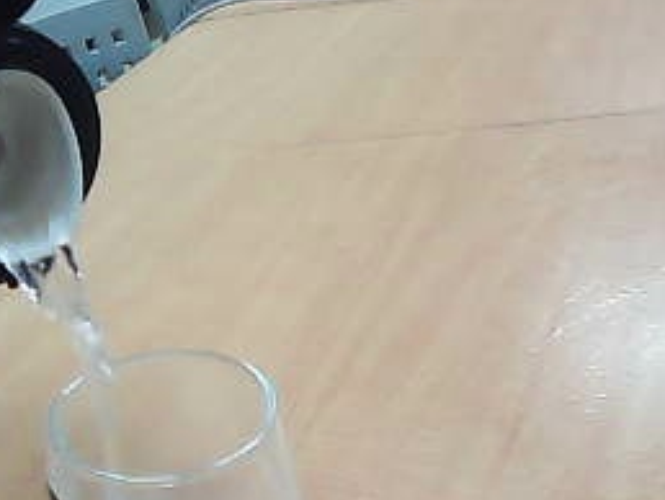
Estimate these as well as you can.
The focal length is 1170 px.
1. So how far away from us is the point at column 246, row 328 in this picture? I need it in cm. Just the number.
75.9
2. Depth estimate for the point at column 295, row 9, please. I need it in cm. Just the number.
138.0
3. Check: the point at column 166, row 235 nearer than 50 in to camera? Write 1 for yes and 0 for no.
1
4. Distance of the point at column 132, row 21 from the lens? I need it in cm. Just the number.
128.1
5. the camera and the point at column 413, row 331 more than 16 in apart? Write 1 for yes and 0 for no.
1
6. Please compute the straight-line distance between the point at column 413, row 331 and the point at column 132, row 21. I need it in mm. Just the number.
668
